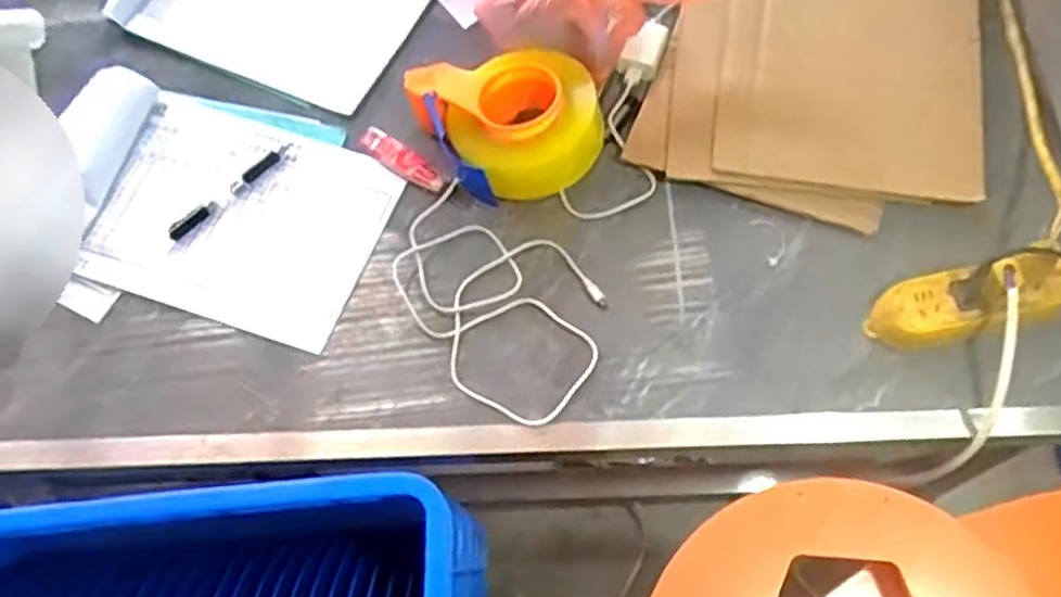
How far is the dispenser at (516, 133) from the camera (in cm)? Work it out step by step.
Endpoints: (412, 114), (602, 114)
Physical size ≈ 17.6 cm
Size in the image = 602 - 412 = 190 px
Focal length ≈ 810 px
Depth = focal length * physical size / size in the image = 810 * 17.6 / 190 = 75.0 cm
